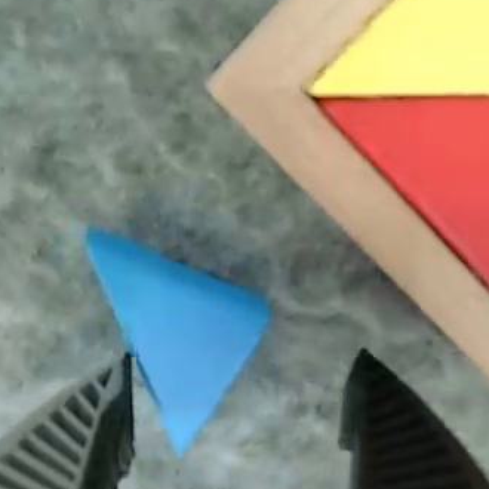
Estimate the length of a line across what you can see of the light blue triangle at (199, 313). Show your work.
Real size ~ 2.2 cm
Endpoints: (128, 345), (251, 290)
Apparent size = sqrt((251 - 128)**2 + (345 - 290)**2) = 135 px
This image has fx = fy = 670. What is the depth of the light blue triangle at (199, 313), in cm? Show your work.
Depth = focal length * real size / apparent size = 670 * 2.2 / 135 = 10.9 cm
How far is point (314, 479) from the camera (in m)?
0.136
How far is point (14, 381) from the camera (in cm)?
12.5
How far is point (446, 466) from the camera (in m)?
0.094
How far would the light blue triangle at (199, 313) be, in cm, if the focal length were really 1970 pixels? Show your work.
Depth = focal length * real size / apparent size = 1970 * 2.2 / 135 = 32.1 cm
